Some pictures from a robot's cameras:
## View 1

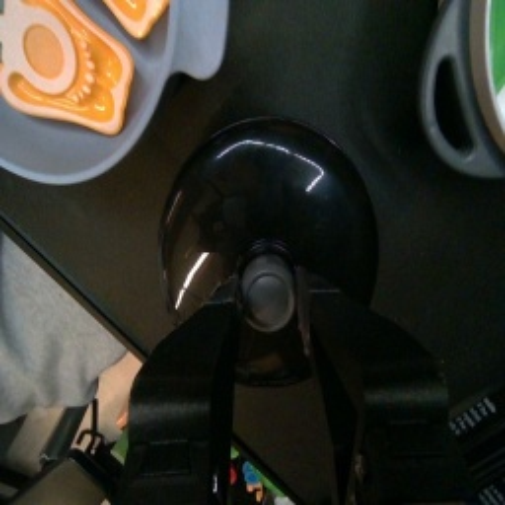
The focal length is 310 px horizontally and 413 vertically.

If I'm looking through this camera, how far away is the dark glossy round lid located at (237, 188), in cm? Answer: The estimated depth of the dark glossy round lid located at (237, 188) from the camera is 13.9 cm.
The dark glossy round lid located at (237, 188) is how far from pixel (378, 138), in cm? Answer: Going straight from pixel (378, 138) to the dark glossy round lid located at (237, 188) covers 8.5 cm.
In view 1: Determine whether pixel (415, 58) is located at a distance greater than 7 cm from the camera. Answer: yes
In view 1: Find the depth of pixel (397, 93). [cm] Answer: From the lens, pixel (397, 93) is about 16.1 cm away.
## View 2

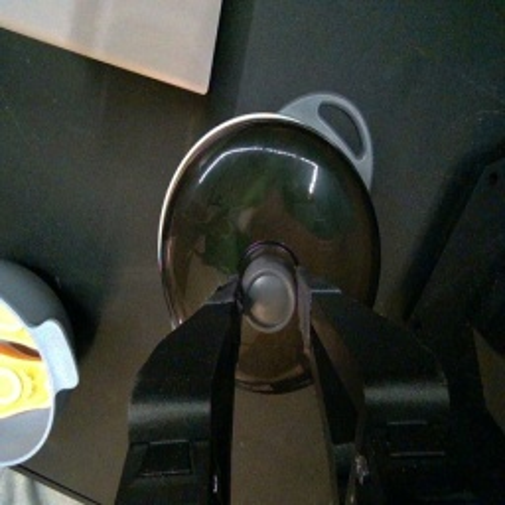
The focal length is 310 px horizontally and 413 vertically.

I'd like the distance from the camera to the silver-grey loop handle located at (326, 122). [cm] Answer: Along the camera's viewing axis, the silver-grey loop handle located at (326, 122) is 20.9 cm out.
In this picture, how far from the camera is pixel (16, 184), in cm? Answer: Measured from the camera, pixel (16, 184) is 25.0 cm away.
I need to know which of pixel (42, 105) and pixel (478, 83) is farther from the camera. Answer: Looking at pixel (42, 105) and pixel (478, 83), the one further back is pixel (42, 105).
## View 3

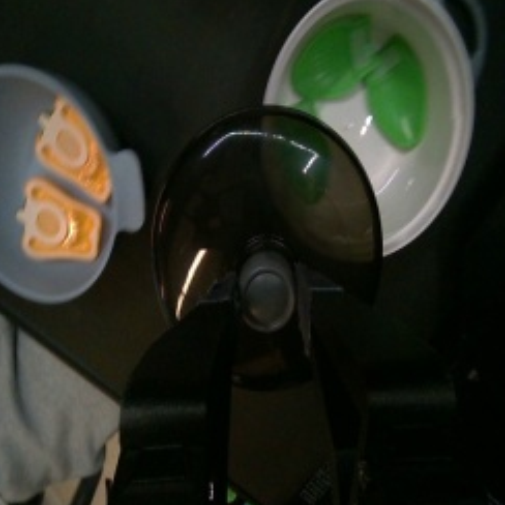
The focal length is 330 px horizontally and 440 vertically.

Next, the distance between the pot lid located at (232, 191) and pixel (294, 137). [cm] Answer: As the crow flies, the pot lid located at (232, 191) to pixel (294, 137) is 3.2 cm.
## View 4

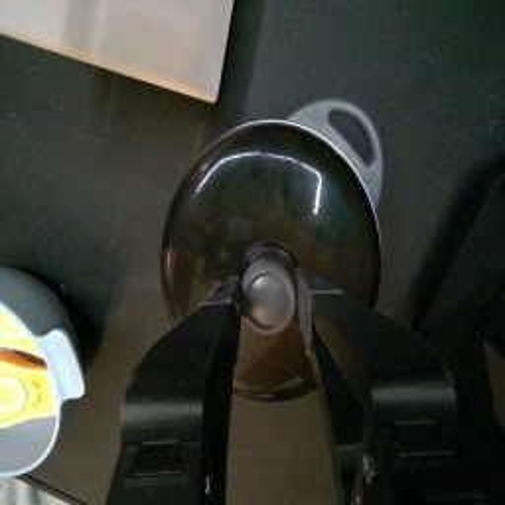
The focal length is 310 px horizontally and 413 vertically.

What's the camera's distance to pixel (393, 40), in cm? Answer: The camera sees pixel (393, 40) at a depth of 19.1 cm.
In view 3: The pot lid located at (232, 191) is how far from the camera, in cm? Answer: The pot lid located at (232, 191) lies at roughly 14.2 cm from the camera.
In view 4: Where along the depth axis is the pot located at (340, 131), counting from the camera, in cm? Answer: Relative to the camera, the pot located at (340, 131) sits at a depth of 20.8 cm.
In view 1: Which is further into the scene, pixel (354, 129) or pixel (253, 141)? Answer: Of pixel (354, 129) and pixel (253, 141), the one with the larger depth is pixel (354, 129).
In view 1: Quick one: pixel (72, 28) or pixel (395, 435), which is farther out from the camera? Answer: Between pixel (72, 28) and pixel (395, 435), the one that lies farther from the camera is pixel (72, 28).
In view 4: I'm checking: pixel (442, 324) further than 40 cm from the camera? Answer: no
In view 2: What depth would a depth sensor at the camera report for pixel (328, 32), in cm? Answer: The distance between the lens and pixel (328, 32) is 19.6 cm.
